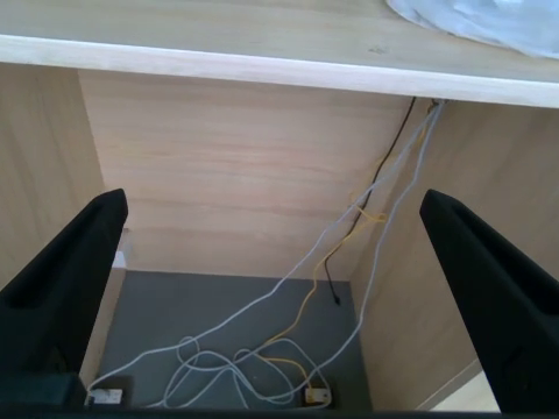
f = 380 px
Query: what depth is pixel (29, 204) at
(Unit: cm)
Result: Maybe 61.4 centimeters.
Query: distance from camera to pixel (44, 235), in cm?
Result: I'd estimate 66.9 centimeters.
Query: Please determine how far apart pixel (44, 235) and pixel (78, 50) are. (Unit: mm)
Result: Roughly 522 millimeters.
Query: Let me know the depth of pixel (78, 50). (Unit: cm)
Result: 25.6 centimeters.
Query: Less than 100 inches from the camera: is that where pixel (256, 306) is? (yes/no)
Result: yes
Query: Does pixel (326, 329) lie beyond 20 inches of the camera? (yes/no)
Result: yes
